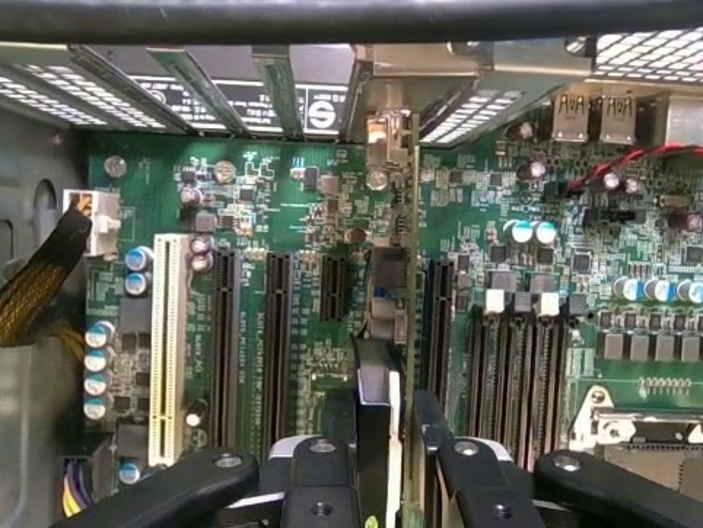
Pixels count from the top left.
What depth does the camera see the board at (295, 187) at? Report lengths in meters. 0.221 meters.
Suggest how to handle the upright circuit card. Hold it by its edges and pull straight, without bending it.
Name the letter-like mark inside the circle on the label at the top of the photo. An S shape
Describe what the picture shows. A black gripper holds an upright circuit card over a green motherboard with expansion slots, inside an open metal computer case.
